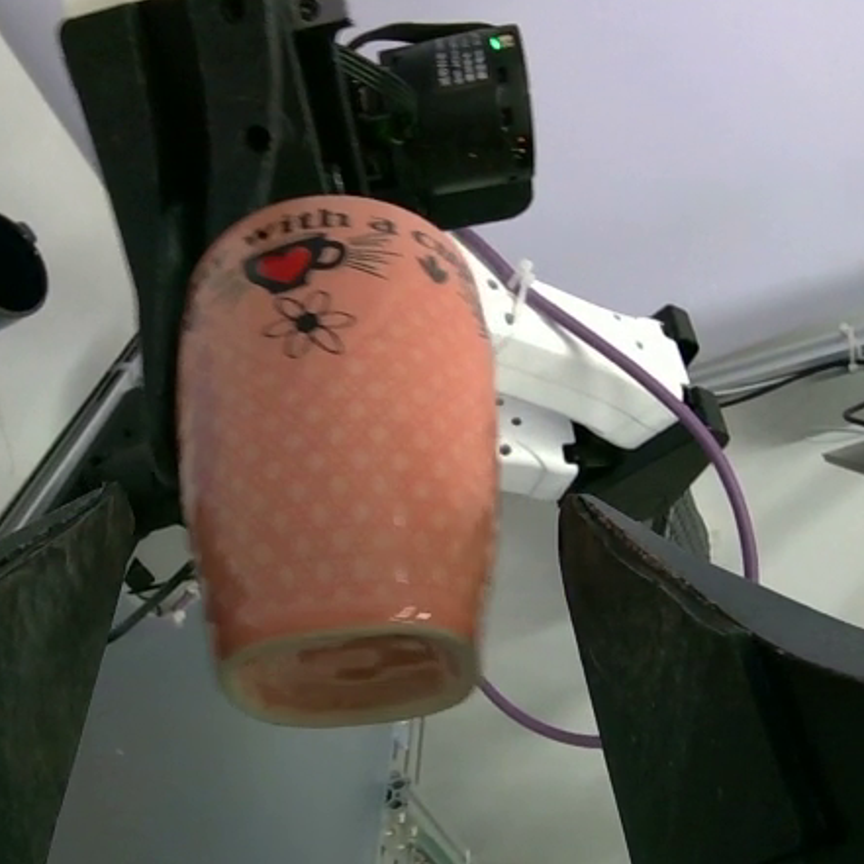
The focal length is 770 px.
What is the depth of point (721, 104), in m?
0.60
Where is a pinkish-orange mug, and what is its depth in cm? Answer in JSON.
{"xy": [337, 388], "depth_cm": 12.8}
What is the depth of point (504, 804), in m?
1.22
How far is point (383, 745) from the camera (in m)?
0.82
